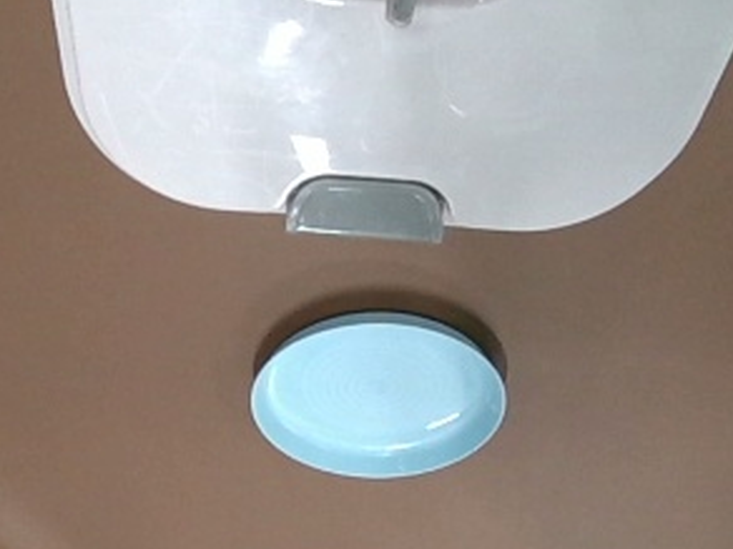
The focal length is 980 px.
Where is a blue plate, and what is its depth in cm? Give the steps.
Position in the image: (370, 394)
Opposite edges: (252, 396), (503, 396)
Size in the image = 503 − 252 = 251 px
Actual size ≈ 18.0 cm
Depth = focal length × actual size / size in the image = 980 × 18.0 / 251 = 70.3 cm
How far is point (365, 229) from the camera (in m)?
0.400
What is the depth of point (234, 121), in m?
0.365
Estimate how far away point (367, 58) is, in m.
0.342
